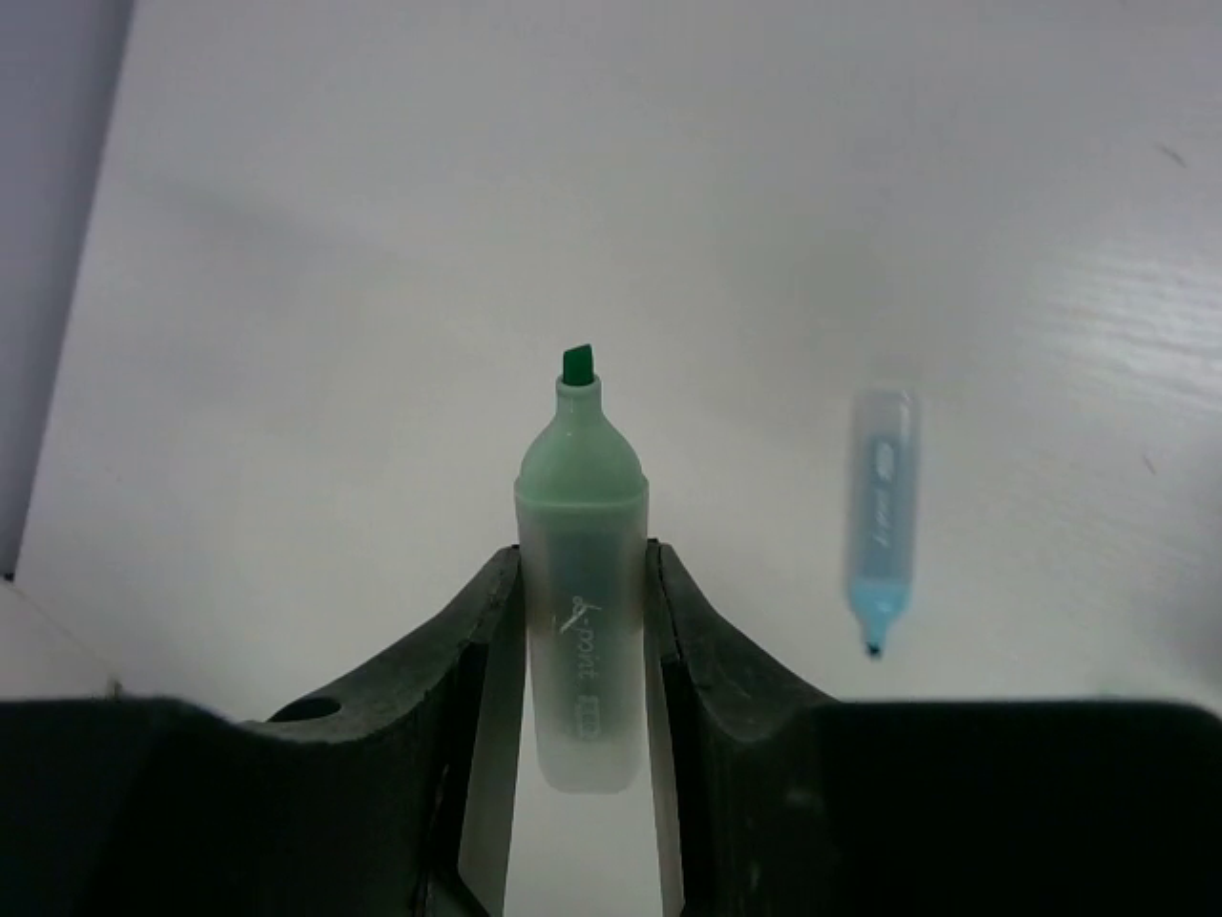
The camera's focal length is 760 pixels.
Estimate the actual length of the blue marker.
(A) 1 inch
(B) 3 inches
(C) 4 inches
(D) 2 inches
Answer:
C
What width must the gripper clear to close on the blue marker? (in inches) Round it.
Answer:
1 inch
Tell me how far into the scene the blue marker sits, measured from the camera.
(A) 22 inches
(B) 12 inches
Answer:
B
